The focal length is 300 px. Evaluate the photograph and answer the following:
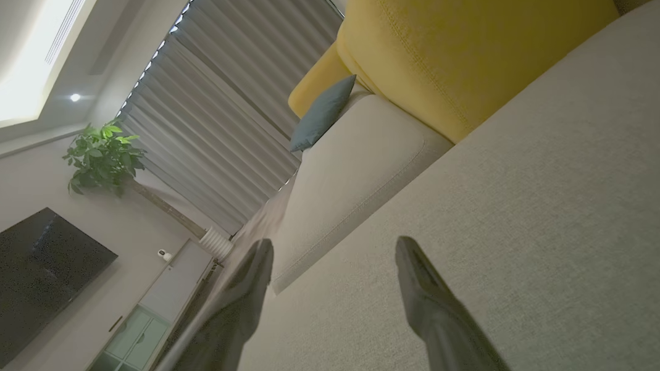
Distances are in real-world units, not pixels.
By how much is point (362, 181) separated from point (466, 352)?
2.155ft

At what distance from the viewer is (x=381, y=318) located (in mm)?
283

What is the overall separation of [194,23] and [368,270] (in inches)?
159.46

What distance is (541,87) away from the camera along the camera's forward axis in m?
0.40

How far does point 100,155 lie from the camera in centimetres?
310.3

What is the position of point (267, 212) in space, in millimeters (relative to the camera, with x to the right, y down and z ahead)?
(-763, 324, 3671)

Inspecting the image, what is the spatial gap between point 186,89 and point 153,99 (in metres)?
0.45

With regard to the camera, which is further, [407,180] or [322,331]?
[407,180]

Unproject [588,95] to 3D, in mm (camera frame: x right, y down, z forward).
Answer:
(257, -89, 306)

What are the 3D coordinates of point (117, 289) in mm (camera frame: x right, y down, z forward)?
(-1915, 934, 2610)

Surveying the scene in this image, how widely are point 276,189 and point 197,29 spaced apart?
6.688ft

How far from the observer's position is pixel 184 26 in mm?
3594

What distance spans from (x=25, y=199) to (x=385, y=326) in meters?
3.63

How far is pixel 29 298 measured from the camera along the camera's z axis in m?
2.02

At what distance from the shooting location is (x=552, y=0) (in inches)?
19.05

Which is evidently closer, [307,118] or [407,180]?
[407,180]

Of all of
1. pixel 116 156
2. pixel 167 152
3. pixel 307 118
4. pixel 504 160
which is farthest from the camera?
pixel 167 152

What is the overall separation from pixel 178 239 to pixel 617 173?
155.78 inches

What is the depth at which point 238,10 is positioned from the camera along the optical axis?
138.83 inches

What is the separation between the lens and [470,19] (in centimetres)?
49.2

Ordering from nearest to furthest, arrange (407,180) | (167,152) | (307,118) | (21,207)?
1. (407,180)
2. (307,118)
3. (21,207)
4. (167,152)

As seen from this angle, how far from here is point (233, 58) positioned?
3693 mm

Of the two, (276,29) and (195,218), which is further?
(195,218)
